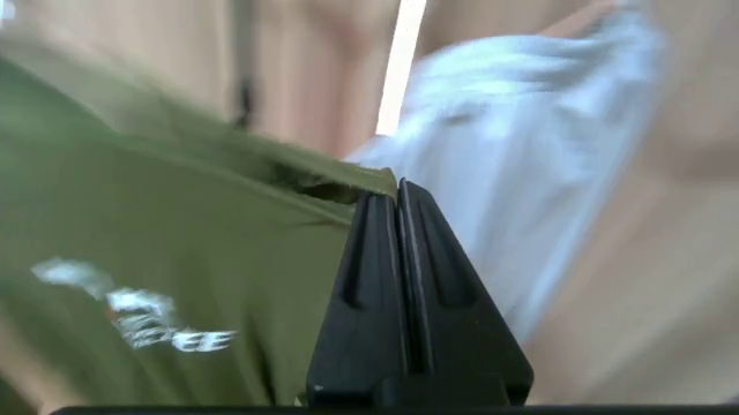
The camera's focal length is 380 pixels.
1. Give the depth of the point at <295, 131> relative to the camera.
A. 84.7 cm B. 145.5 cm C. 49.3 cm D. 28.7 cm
A
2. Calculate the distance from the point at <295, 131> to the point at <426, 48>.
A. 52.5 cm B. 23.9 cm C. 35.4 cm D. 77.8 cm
C
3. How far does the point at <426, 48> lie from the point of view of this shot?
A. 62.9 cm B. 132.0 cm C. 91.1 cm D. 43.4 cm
A
